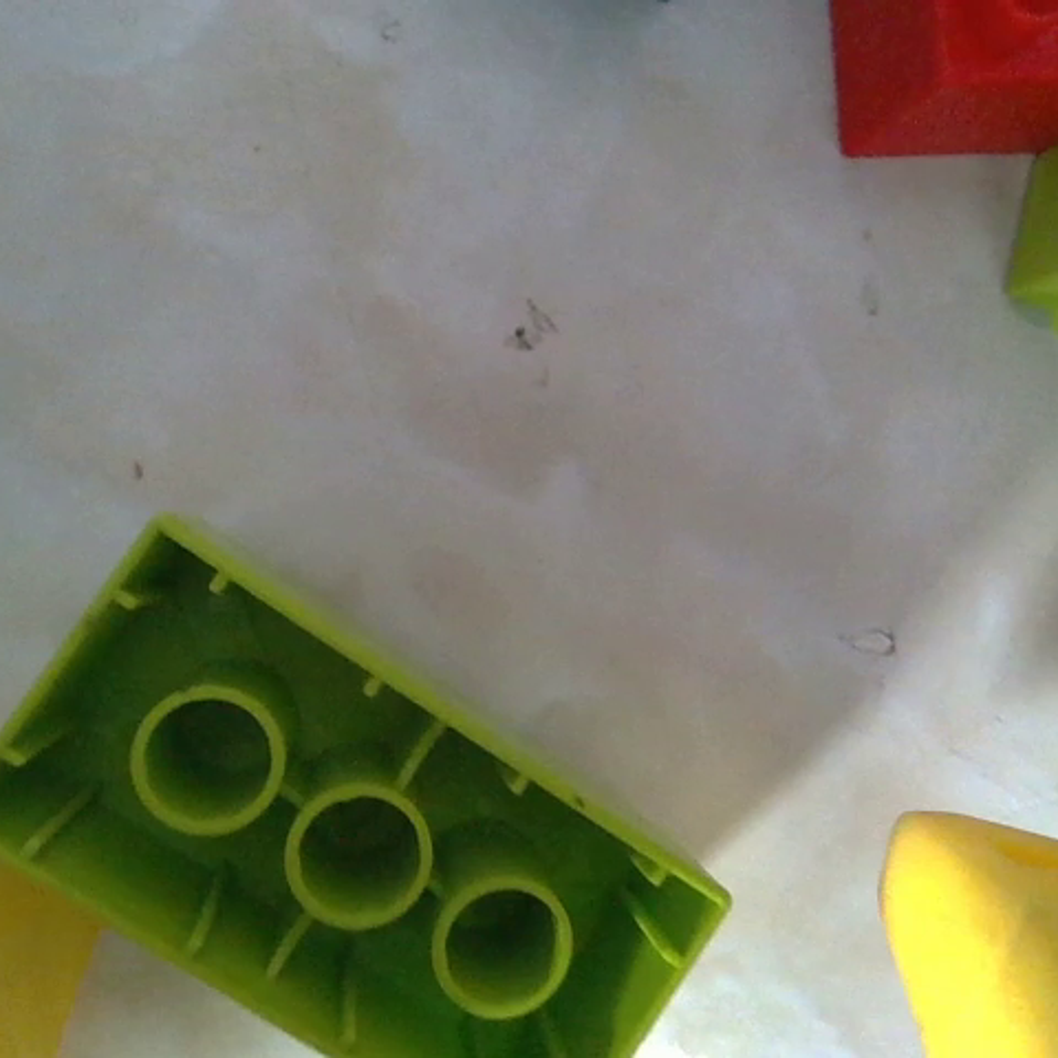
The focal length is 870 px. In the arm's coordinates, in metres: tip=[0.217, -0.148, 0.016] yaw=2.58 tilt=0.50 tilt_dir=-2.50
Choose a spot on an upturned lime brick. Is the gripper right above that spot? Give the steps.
Upturned lime brick: pixel (347, 838)
Spot straight below the gripper: (491, 852)
Gap right in the image ≈ -0.016 m
Gap up in the image ≈ 0.003 m
Image right, in the arm's axes = (cos(yaw), sin(yaw)) = (cos(2.58), sin(2.58)) = (-0.846, 0.533)
Image up, in the arm's axes = (-sin(yaw), cos(yaw)) = (-0.533, -0.846)
Move = gap right × image right + gap up × image up = -0.016 × (-0.846, 0.533) + 0.003 × (-0.533, -0.846) = (0.012, -0.011) m
Target = tip + move = (0.217, -0.148) + (0.012, -0.011) = (0.229, -0.159) m
Distance to move = √(0.012² + (-0.011)²) = 0.016 m
Lined up (within 0.02 m)? 0.016 < 0.02, so yes
